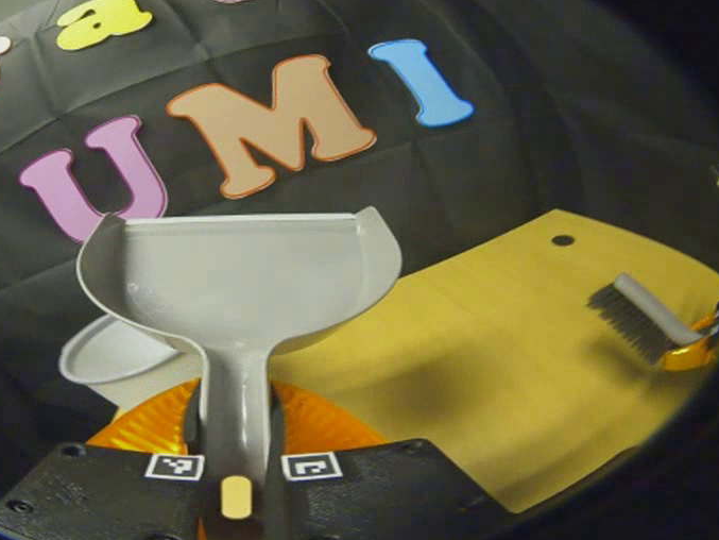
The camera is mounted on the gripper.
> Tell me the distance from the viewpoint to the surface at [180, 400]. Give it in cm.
9 cm
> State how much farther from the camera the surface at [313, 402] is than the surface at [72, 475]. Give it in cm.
7 cm
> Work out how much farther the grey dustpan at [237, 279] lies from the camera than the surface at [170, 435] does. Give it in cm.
10 cm
